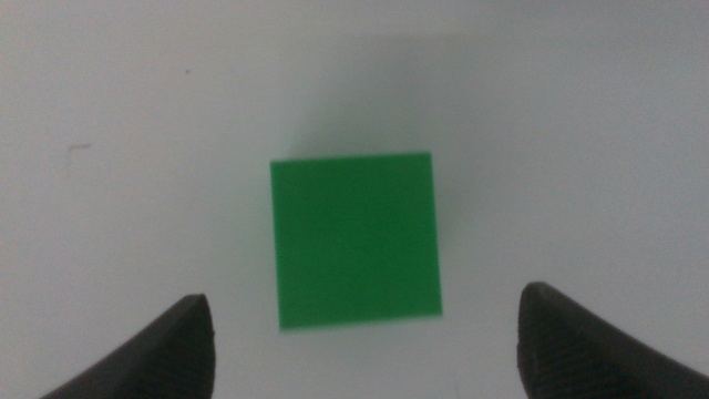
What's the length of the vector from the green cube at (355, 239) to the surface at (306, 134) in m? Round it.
0.06 m
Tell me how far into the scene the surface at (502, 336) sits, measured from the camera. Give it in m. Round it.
0.21 m
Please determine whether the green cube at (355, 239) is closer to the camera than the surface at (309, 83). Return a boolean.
True
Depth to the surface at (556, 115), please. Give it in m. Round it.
0.21 m
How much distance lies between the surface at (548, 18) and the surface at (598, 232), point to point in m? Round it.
0.09 m
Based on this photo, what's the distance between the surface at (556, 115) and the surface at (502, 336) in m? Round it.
0.09 m
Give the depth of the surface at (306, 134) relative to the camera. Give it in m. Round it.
0.20 m
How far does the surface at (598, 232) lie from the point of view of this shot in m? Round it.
0.21 m
